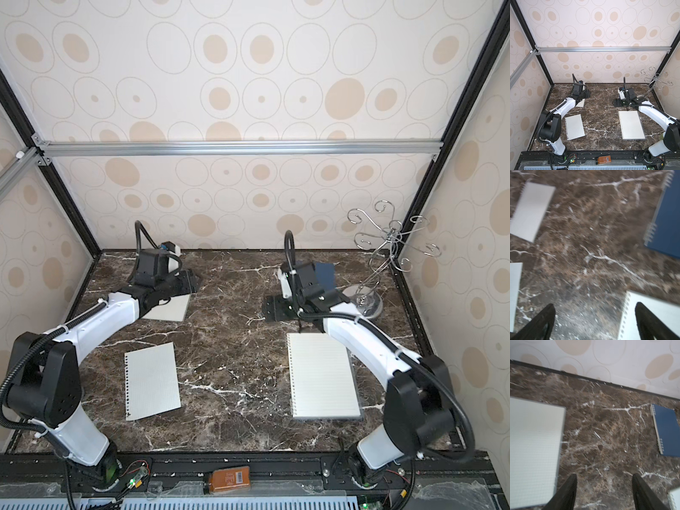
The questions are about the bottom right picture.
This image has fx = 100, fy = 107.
gripper pushed 2 in where it points... still short of the small notebook @ column 517, row 448? Write 1 for yes and 0 for no.
1

sideways offset the small notebook @ column 517, row 448 vs gripper
Measure in inches. Number only. Positive means right.
-7

